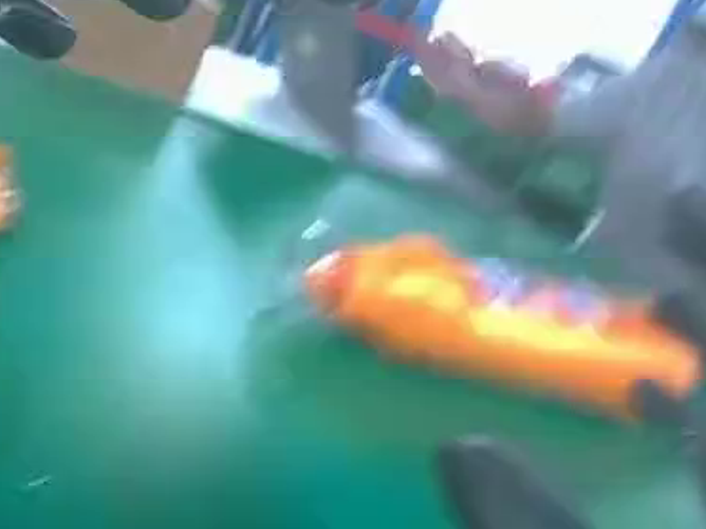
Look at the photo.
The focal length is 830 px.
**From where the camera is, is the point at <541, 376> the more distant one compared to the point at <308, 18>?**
no

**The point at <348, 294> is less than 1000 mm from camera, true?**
yes

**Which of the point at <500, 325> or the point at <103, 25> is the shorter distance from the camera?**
That's the point at <500, 325>.

